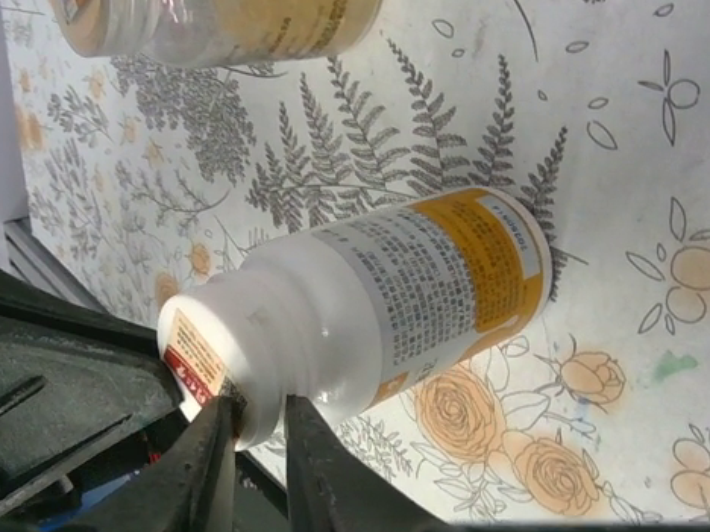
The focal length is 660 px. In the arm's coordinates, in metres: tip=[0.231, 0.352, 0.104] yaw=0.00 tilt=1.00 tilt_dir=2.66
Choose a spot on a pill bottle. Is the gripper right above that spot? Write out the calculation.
Pill bottle: pixel (380, 294)
Going straight down, the gripper lands at: (260, 409)
Gap right in the picture ≈ 0.004 m
Gap up in the picture ≈ 0.021 m
Picture right, in the arm's axes = (cos(yaw), sin(yaw)) = (cos(0.00), sin(0.00)) = (1.000, 0.000)
Picture up, in the arm's axes = (-sin(yaw), cos(yaw)) = (0.000, 1.000)
Move = gap right × picture right + gap up × picture up = 0.004 × (1.000, 0.000) + 0.021 × (0.000, 1.000) = (0.004, 0.021) m
New position = tip + move = (0.231, 0.352) + (0.004, 0.021) = (0.235, 0.373) m
Distance to move = √(0.004² + 0.021²) = 0.021 m
Lined up (within 0.02 m)? 0.021 ≥ 0.02, so no
